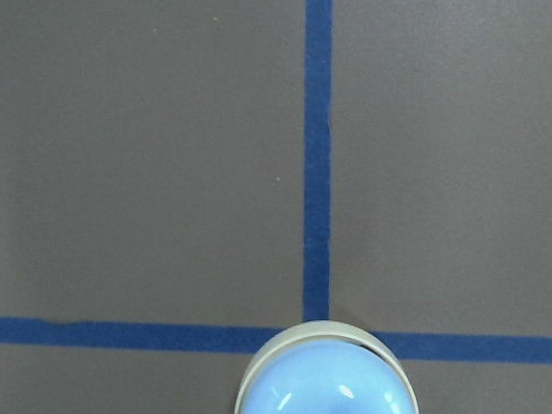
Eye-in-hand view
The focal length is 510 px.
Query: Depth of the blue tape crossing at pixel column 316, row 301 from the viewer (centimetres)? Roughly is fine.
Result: 19 cm
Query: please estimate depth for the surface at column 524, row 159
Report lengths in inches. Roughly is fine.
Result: 7 in
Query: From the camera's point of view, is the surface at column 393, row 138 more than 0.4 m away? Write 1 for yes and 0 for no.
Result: 0
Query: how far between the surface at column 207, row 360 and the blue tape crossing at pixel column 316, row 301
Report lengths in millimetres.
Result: 46 mm
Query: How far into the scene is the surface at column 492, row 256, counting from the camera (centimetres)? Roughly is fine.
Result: 19 cm
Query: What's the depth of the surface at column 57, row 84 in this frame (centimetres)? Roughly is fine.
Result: 20 cm
